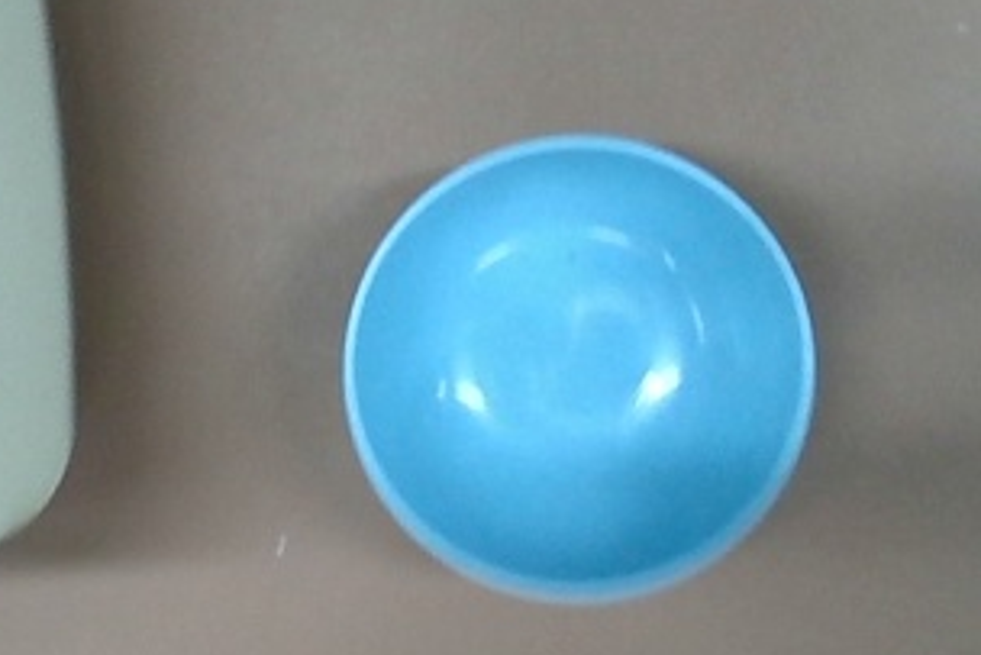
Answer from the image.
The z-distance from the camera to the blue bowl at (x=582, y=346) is 15.5 in.
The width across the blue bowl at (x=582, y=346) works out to 5.4 in.
